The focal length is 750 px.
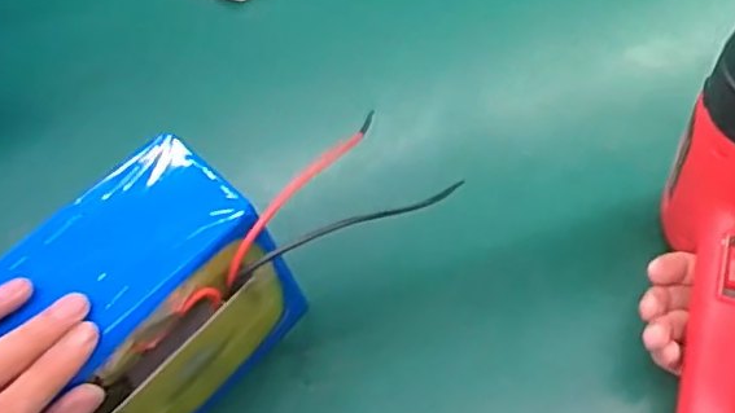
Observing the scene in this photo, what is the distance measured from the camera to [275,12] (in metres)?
0.640

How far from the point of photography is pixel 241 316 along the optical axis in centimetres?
40.4

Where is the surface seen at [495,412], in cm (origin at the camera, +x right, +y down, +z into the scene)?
(8.2, 13.0, 47.4)

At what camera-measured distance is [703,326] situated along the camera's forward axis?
0.388 m

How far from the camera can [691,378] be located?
1.283 ft

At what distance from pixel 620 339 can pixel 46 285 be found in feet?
1.083

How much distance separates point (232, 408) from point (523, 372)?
7.21 inches

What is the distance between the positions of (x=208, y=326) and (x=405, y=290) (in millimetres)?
159

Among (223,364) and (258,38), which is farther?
(258,38)

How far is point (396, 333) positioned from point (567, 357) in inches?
4.41

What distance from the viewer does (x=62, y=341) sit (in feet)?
1.122

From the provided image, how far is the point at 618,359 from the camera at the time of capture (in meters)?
0.466

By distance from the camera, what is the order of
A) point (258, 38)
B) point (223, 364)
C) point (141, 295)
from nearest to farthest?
point (141, 295)
point (223, 364)
point (258, 38)

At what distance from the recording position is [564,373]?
0.474 m

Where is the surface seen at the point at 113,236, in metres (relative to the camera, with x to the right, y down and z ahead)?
(-0.118, 0.013, 0.364)

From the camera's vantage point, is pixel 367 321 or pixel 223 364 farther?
pixel 367 321

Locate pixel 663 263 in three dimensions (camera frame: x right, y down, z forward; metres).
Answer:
(0.171, 0.033, 0.421)

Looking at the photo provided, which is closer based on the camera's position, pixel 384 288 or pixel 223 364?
pixel 223 364

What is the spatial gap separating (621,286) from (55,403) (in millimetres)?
332

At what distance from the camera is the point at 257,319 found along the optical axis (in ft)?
1.383

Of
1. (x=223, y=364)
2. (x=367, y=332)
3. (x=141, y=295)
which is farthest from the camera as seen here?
(x=367, y=332)

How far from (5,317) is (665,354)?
324 mm

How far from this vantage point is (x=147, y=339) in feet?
1.224
